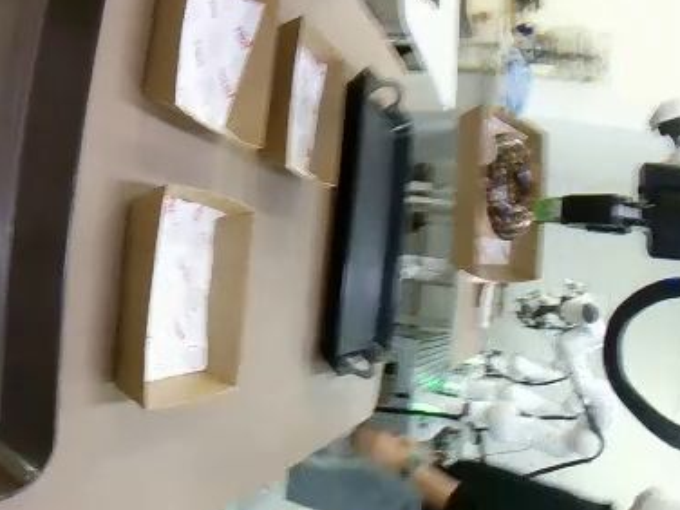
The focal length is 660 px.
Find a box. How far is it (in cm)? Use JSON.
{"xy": [234, 226], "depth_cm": 50.8}
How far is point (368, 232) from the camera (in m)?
0.90
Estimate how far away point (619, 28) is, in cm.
386.0
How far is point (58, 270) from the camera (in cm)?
31.1
